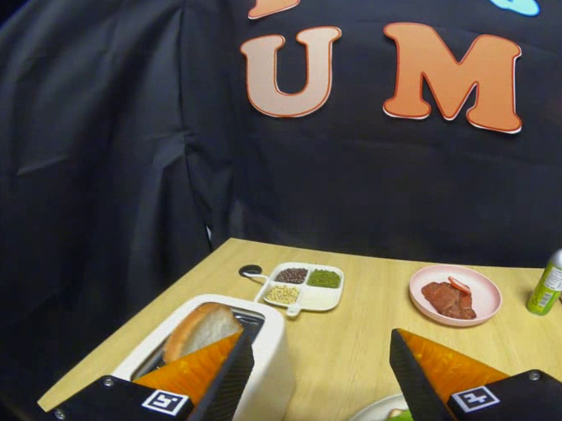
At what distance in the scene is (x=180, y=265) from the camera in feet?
3.154

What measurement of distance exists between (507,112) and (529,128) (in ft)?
0.261

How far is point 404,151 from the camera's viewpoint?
64.3 cm

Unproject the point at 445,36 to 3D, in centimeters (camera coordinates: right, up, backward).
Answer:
(38.0, 51.3, -45.8)

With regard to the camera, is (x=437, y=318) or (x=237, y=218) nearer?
(x=437, y=318)

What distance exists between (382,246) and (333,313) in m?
0.378

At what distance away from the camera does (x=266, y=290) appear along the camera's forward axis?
52.7 cm

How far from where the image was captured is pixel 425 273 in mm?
530

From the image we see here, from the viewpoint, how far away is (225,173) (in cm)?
97.6

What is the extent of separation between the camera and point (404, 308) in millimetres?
458

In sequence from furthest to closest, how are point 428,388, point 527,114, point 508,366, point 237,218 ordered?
point 237,218 → point 527,114 → point 508,366 → point 428,388

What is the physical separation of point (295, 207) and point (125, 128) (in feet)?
2.040

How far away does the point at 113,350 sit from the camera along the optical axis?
350 mm

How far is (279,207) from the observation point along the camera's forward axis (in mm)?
902

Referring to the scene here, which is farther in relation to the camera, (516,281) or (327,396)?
(516,281)

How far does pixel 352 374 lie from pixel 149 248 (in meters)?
0.760

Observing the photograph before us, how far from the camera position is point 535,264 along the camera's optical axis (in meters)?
0.536

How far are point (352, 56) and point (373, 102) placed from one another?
162mm

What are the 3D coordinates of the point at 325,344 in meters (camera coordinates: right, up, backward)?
(0.063, -0.244, -0.384)

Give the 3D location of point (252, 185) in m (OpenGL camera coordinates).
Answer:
(-0.097, 0.098, -0.929)

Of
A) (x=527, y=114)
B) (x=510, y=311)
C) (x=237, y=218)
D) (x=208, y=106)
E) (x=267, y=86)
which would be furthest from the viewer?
(x=237, y=218)

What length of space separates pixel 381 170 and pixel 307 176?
22.1 centimetres

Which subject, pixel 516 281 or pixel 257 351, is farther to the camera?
pixel 516 281
